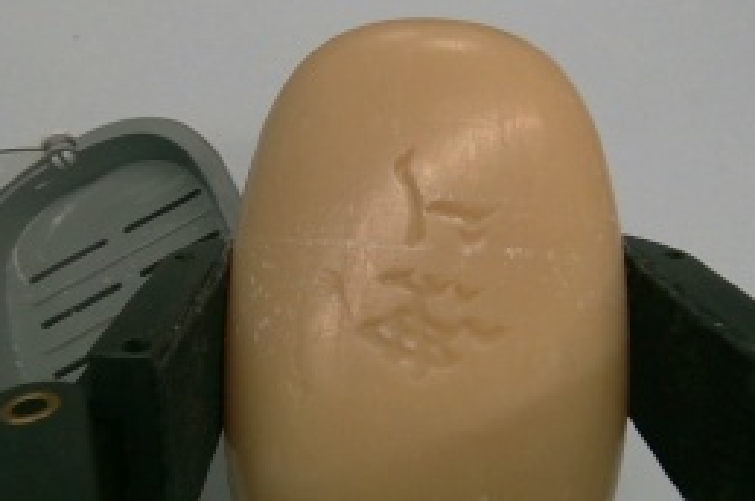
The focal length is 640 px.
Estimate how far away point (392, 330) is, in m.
0.077
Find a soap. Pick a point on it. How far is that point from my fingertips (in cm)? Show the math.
Where the fingertips would meet: at (406, 287), depth ≈ 11.4 cm
Soap: at (427, 359), depth ≈ 7.6 cm
Ahead = object depth − fingertip depth = 7.6 − 11.4 = -3.8 cm
Right of the fingertips ≈ -0.1 cm
Down from the fingertips ≈ 0.6 cm
Straight-line distance = √(ahead² + right² + down²) = √((-3.8)² + (-0.1)² + 0.6²) = 3.8 cm
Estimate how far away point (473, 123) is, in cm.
8.5
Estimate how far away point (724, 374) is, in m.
0.070
